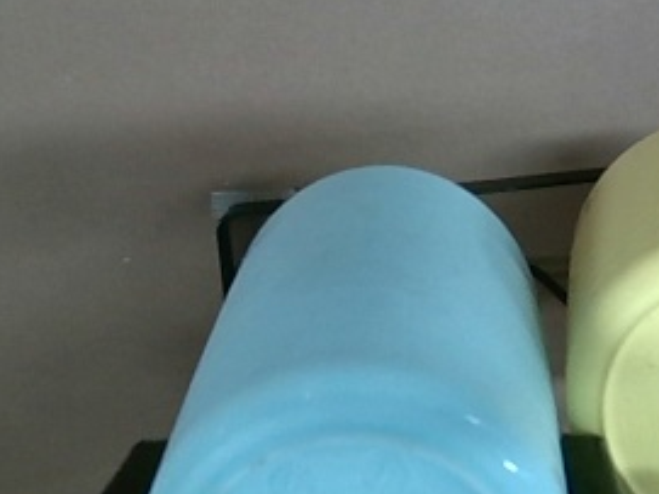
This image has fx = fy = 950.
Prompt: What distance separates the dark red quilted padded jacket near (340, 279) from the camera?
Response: Can't see any dark red quilted padded jacket.

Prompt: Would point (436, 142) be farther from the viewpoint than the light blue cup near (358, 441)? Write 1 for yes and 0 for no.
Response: 1

